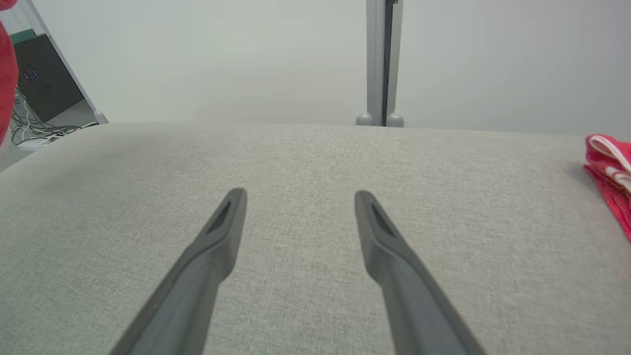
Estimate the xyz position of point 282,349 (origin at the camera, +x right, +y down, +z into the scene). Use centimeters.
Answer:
(-2.0, 10.5, 16.4)

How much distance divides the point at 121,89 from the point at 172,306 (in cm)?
106.3

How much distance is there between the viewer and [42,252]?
0.251m

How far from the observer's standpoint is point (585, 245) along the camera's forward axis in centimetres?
19.8

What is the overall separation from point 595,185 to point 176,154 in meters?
0.466

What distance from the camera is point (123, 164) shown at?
36.8 centimetres

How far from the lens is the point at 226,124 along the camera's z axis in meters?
0.462

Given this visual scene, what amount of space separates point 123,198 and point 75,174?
0.454ft

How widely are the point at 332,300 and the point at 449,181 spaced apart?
163mm

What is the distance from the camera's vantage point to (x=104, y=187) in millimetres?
325

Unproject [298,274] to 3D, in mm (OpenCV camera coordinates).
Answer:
(-13, 72, 201)

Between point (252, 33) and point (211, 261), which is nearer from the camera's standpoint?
point (211, 261)

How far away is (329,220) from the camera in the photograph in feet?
0.786

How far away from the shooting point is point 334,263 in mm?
205

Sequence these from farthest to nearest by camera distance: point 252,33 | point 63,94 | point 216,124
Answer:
point 63,94 > point 252,33 > point 216,124

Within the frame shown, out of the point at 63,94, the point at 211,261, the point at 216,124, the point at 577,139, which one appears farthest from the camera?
the point at 63,94

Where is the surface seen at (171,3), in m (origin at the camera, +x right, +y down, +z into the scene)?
(-0.345, -0.420, 0.641)

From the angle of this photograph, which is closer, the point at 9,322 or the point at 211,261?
the point at 211,261

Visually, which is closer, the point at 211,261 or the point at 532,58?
the point at 211,261

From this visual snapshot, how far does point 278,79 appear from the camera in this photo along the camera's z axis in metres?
0.680

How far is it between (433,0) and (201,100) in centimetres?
63.1

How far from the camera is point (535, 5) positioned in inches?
17.97

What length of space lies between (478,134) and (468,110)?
0.941 feet
